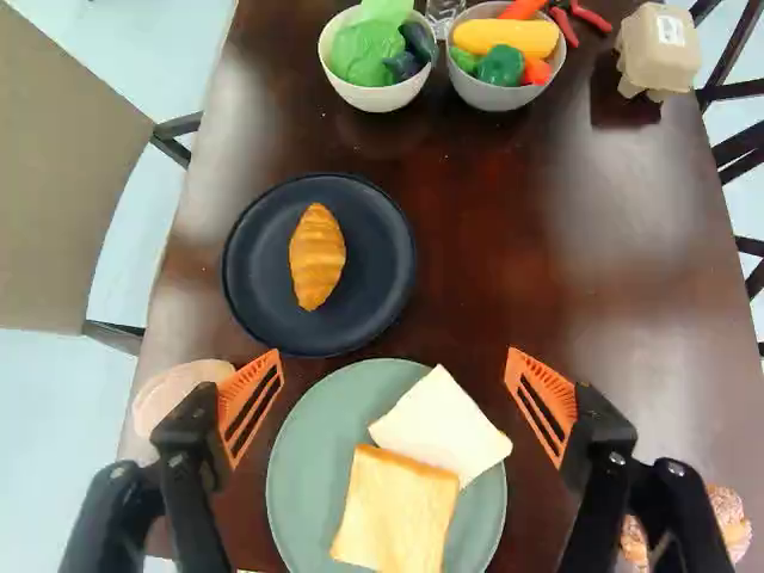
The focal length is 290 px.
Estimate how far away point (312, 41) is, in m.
0.483
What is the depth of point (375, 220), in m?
0.394
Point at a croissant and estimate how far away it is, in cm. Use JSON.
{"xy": [318, 254], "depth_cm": 34.2}
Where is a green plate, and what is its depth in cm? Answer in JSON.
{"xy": [299, 478], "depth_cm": 31.8}
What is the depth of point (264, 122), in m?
0.447
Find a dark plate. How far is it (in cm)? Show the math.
Pixel: (381, 264)
Edge pixels: (221, 265), (414, 265)
Span in pixels = 414 - 221 = 193 px
True span ~ 25.4 cm
Distance from the camera = focal length * true span / span in pixels = 290 * 25.4 / 193 = 38.2 cm
